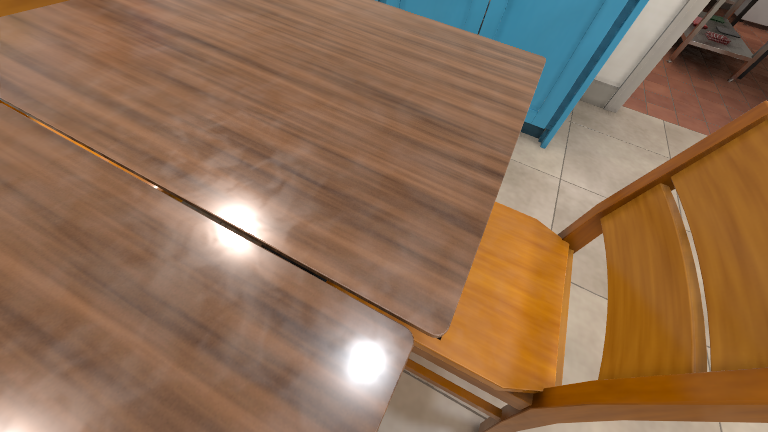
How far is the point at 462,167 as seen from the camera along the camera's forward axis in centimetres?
35.8

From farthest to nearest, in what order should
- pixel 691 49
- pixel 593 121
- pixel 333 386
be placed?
1. pixel 691 49
2. pixel 593 121
3. pixel 333 386

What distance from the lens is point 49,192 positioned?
269 millimetres

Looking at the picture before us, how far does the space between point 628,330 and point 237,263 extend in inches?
21.25

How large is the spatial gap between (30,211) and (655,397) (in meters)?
0.652

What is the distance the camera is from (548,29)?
133.5cm

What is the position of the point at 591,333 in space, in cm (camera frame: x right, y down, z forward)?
(73.5, 41.6, 106.6)

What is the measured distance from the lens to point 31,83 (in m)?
0.354

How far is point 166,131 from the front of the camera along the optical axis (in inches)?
13.14

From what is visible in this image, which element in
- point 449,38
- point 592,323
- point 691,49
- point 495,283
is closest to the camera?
point 449,38

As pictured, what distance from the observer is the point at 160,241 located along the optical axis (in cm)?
25.4

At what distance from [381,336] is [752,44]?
5569 millimetres

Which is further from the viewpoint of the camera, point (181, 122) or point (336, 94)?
point (336, 94)

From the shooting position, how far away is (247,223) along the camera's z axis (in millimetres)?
275

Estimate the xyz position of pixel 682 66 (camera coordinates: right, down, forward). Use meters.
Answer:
(2.689, -1.347, 2.712)

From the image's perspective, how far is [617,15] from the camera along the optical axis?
3.933 ft

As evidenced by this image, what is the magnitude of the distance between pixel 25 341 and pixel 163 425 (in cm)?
11.4

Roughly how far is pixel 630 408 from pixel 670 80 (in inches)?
128.22

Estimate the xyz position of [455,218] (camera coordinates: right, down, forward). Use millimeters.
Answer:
(73, 3, 309)

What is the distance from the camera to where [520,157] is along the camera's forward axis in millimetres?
1623

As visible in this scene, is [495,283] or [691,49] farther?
[691,49]

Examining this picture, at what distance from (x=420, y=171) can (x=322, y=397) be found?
0.239m

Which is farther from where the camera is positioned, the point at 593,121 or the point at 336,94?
the point at 593,121
